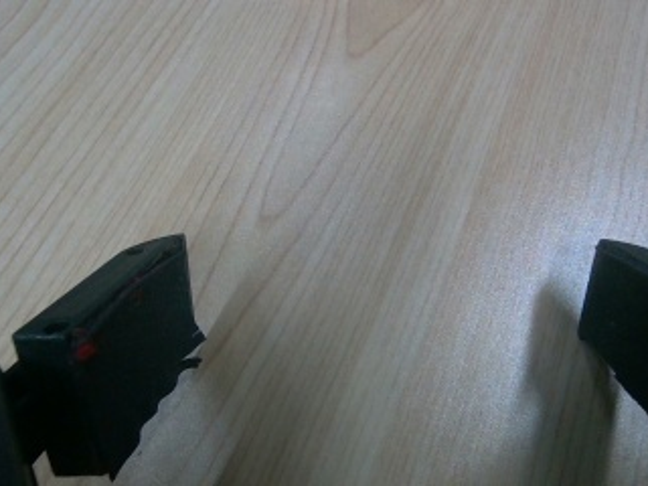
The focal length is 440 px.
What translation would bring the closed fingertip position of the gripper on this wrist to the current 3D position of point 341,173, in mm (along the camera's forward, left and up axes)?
(4, 11, 26)

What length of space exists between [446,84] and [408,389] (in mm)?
85

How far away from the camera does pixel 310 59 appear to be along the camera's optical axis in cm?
13.4

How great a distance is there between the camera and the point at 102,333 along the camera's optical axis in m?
0.066

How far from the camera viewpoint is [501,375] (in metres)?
0.093

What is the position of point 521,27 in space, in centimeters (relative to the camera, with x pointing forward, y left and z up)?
(13.1, -6.0, 6.6)

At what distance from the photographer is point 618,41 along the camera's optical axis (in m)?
0.125

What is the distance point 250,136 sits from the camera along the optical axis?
12.5 cm

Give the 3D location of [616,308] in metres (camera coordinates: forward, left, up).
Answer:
(0.070, -0.049, -0.011)

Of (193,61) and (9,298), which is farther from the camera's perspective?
(193,61)

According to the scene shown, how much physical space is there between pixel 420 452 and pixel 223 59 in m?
0.122

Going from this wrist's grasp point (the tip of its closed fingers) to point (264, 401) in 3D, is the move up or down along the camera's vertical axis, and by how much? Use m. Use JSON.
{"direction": "down", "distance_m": 0.027}

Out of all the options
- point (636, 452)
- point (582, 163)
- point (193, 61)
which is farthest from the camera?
point (193, 61)

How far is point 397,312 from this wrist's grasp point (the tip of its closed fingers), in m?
0.015

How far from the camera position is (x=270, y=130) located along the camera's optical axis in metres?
0.125

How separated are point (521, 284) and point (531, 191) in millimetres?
25

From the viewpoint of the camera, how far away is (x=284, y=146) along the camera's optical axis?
0.122 meters

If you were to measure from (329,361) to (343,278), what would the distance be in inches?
0.78

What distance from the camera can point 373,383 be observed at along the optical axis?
0.314ft

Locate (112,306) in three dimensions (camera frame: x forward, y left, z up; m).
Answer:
(0.068, 0.032, -0.010)

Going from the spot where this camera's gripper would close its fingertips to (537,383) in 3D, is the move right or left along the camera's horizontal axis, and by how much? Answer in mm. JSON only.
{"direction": "right", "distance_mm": 31}

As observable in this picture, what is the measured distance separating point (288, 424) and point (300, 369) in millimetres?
12

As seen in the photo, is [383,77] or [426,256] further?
[383,77]

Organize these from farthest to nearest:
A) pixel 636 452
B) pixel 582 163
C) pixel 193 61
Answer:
pixel 193 61 → pixel 582 163 → pixel 636 452

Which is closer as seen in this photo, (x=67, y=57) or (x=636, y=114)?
(x=636, y=114)

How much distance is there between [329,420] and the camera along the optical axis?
3.70 inches

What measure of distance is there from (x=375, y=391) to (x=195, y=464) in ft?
0.134
